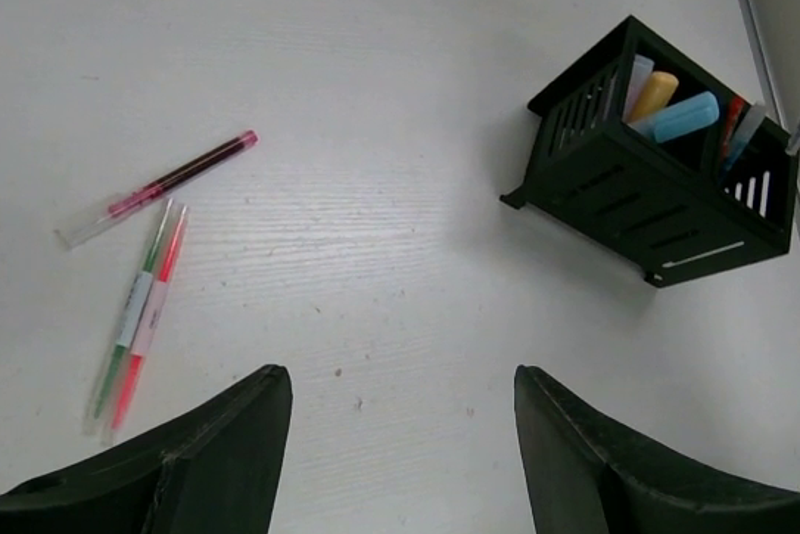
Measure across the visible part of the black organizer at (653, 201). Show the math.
Physical size ~ 22.8 cm
Edges: (544, 91), (767, 258)
Size in the image = sqrt((767 - 544)**2 + (258 - 91)**2) = 279 px
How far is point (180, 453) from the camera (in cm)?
8.8
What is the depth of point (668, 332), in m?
0.546
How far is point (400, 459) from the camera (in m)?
0.415
